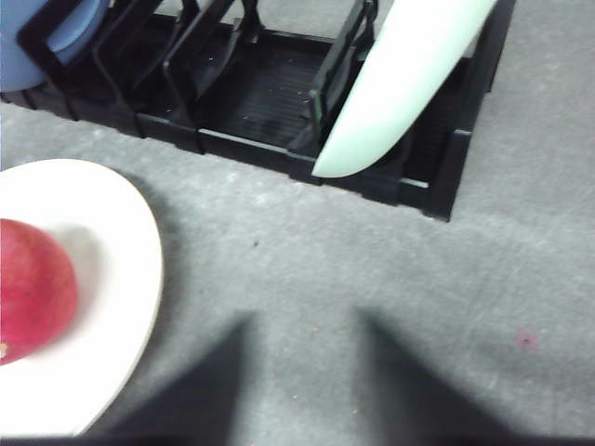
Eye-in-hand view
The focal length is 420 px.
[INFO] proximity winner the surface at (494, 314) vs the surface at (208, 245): The surface at (494, 314)
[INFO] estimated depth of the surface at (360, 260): 24.8 centimeters
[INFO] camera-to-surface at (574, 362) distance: 20.5 centimeters
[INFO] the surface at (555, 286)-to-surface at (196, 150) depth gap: 8.1 centimeters
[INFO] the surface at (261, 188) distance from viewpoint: 28.4 centimeters
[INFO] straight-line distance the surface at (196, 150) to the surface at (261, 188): 6.0 centimeters
